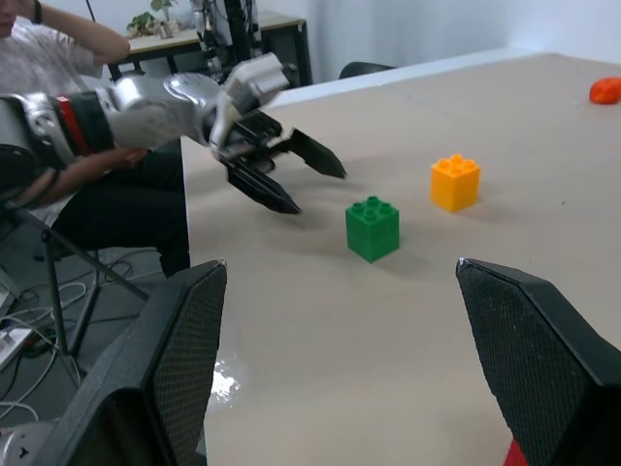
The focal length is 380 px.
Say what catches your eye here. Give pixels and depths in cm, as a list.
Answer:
- person [49, 49]: 87.4 cm

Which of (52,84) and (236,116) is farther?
(52,84)

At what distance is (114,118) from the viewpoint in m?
0.34

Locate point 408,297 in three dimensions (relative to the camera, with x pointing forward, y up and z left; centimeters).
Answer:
(26.0, -4.5, -6.9)

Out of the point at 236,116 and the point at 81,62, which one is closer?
the point at 236,116

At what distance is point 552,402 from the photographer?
0.212 ft

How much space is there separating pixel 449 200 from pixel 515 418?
282 millimetres

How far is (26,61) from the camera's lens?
2.784ft

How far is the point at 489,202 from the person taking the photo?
1.142 ft

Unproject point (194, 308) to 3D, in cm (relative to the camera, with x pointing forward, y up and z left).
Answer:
(7.6, -1.5, 2.2)

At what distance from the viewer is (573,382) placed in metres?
0.06

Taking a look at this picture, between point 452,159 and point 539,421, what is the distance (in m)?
0.30

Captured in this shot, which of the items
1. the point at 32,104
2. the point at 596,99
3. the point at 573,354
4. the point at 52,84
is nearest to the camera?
the point at 573,354

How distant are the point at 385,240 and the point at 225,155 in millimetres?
157

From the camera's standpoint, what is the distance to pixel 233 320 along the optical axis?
10.25 inches

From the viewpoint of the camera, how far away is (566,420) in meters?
0.06

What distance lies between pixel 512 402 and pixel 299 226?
0.28 metres

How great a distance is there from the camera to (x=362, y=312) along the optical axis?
253mm
